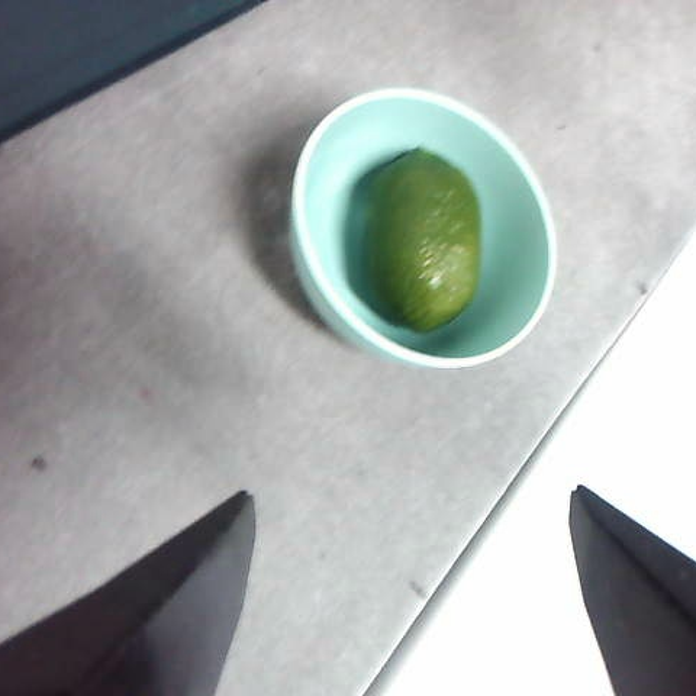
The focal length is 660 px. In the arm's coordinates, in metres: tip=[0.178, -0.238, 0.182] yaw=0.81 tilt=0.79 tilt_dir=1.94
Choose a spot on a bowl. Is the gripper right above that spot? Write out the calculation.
Bowl: pixel (379, 123)
Going straight down, the gripper lands at: (259, 550)
Error right in the picture ≈ 0.031 m
Error up in the picture ≈ 0.180 m
Picture right, in the arm's axes = (cos(yaw), sin(yaw)) = (cos(0.81), sin(0.81)) = (0.689, 0.724)
Picture up, in the arm's axes = (-sin(yaw), cos(yaw)) = (-0.724, 0.689)
Move = error right × picture right + error up × picture up = 0.031 × (0.689, 0.724) + 0.180 × (-0.724, 0.689) = (-0.109, 0.146) m
Goal = tip + move = (0.178, -0.238) + (-0.109, 0.146) = (0.069, -0.092) m
Distance to move = √((-0.109)² + 0.146²) = 0.182 m
Lined up (within 0.02 m)? 0.182 ≥ 0.02, so no
